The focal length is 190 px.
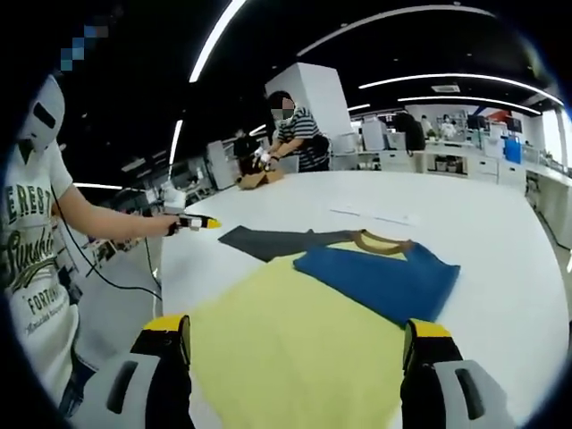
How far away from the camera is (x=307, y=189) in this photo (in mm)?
939

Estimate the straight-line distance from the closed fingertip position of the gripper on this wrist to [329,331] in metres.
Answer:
0.119

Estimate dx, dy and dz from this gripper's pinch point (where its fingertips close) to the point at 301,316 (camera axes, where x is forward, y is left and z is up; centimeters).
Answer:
(12.3, 0.0, -6.6)

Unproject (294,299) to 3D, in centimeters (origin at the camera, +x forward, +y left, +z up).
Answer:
(28.4, -0.2, -10.7)

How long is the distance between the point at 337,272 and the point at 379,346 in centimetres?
15.9

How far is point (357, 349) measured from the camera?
178mm

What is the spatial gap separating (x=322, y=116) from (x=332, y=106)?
1.294ft

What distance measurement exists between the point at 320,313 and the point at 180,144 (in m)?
6.054

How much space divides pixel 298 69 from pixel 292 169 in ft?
6.944

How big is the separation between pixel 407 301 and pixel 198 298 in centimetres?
38.6

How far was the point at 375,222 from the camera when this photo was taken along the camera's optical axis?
464 millimetres

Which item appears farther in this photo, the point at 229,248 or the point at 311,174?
the point at 311,174

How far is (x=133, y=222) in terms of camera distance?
1.273 feet

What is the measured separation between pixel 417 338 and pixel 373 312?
16.5 cm

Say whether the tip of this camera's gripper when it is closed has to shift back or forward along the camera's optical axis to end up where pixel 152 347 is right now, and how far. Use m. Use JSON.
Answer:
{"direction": "back", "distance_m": 0.070}

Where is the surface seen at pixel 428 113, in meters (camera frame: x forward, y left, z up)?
(3.691, -3.983, 3.478)

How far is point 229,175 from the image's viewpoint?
17.151ft

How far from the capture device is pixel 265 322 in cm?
25.8

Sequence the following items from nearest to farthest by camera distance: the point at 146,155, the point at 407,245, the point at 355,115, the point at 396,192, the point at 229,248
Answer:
the point at 407,245 < the point at 229,248 < the point at 396,192 < the point at 146,155 < the point at 355,115

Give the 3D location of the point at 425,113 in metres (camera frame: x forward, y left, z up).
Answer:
(3.743, -3.924, 3.522)

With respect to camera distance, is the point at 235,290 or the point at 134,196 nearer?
the point at 235,290

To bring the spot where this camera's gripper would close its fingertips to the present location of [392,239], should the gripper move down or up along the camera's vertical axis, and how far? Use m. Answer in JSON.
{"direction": "up", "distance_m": 0.038}

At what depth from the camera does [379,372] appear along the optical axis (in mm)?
143

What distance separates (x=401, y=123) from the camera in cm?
171.7

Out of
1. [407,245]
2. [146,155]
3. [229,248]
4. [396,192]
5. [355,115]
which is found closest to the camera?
[407,245]

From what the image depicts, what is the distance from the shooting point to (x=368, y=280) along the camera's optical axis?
0.277 metres
